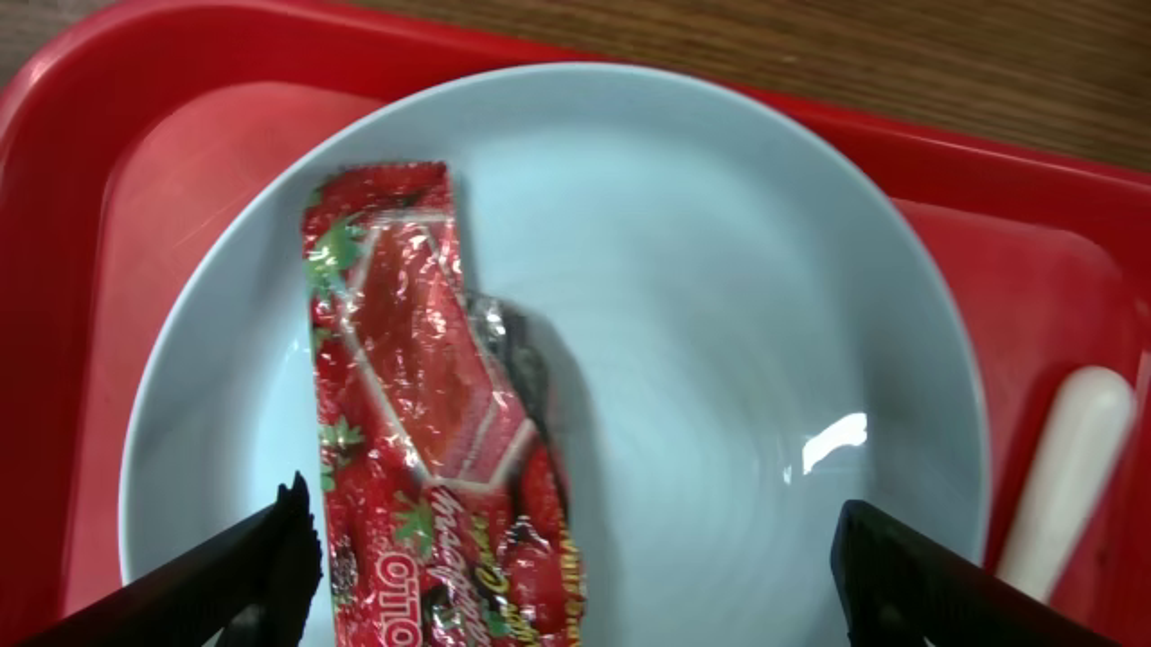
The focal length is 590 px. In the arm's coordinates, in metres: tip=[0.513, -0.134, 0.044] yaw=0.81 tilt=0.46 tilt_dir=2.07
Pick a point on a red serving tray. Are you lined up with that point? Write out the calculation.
Red serving tray: at (182, 92)
Going straight down, the gripper lands at: (555, 493)
Gap right in the picture ≈ -0.080 m
Gap up in the picture ≈ 0.083 m
Picture right, in the arm's axes = (cos(yaw), sin(yaw)) = (cos(0.81), sin(0.81)) = (0.689, 0.724)
Picture up, in the arm's axes = (-sin(yaw), cos(yaw)) = (-0.724, 0.689)
Move = gap right × picture right + gap up × picture up = -0.080 × (0.689, 0.724) + 0.083 × (-0.724, 0.689) = (-0.115, -0.001) m
New position = tip + move = (0.513, -0.134) + (-0.115, -0.001) = (0.398, -0.135) m
Distance to move = √((-0.115)² + (-0.001)²) = 0.115 m
Lined up (within 0.02 m)? 0.115 ≥ 0.02, so no
